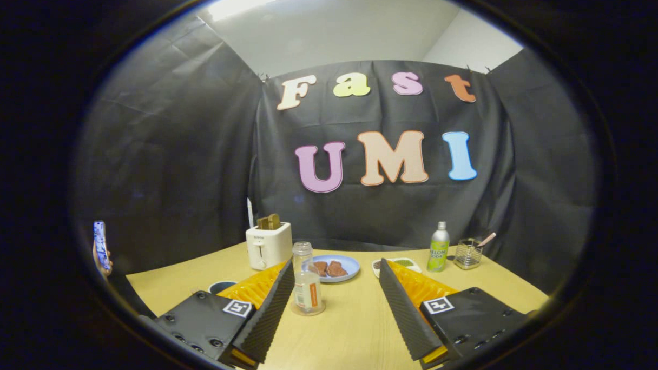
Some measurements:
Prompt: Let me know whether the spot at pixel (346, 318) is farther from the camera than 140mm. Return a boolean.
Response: true

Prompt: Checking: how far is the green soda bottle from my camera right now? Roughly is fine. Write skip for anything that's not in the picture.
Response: about 430mm

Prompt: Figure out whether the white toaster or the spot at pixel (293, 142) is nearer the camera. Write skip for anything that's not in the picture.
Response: the white toaster

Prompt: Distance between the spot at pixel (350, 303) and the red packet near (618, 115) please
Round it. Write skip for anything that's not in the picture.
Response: skip

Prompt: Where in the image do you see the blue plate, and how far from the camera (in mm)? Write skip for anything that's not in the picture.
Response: (351, 266), 528mm

